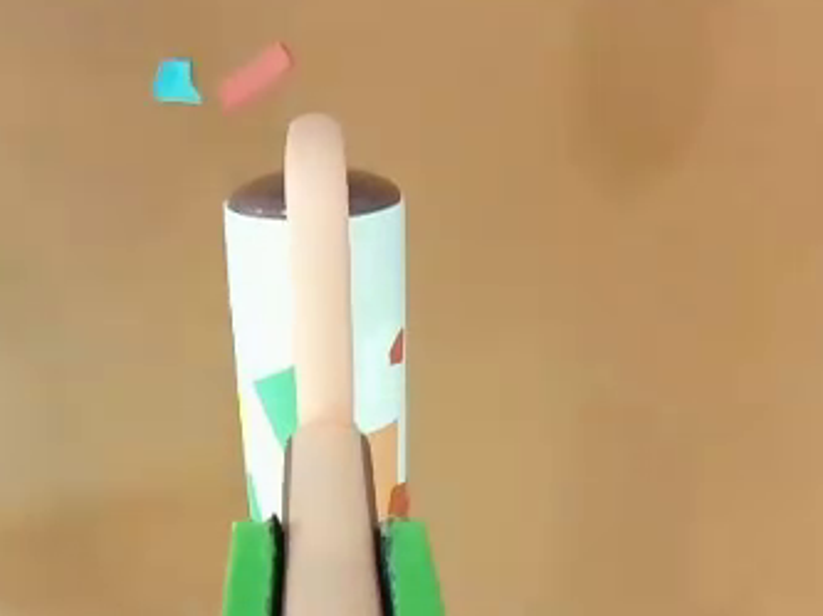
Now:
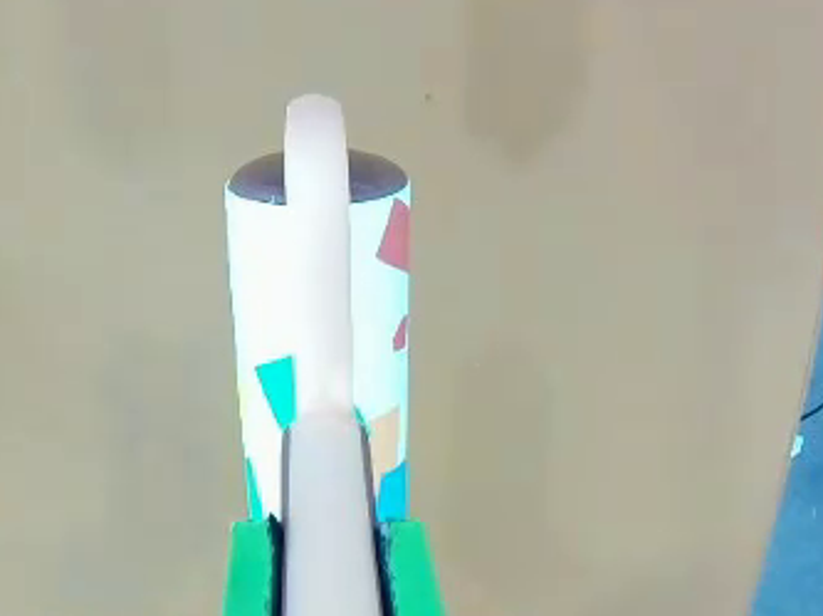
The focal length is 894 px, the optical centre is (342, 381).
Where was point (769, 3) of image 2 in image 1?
out of view
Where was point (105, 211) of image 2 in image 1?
hidden
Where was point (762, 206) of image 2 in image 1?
out of view
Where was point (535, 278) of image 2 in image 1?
[730, 551]
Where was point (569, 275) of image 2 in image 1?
[762, 551]
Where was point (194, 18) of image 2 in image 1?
[431, 292]
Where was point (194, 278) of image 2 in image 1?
[421, 521]
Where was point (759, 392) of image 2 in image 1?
out of view
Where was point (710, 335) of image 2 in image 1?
out of view
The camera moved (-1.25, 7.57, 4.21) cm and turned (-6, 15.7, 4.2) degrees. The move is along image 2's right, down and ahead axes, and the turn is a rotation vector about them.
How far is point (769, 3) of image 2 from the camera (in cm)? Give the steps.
Match in image 1: out of view, so can't triangulate
Estimated depth ~ 33.3 cm
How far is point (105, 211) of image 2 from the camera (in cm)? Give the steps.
Match in image 1: hidden, so can't triangulate
Estimated depth ~ 41.4 cm
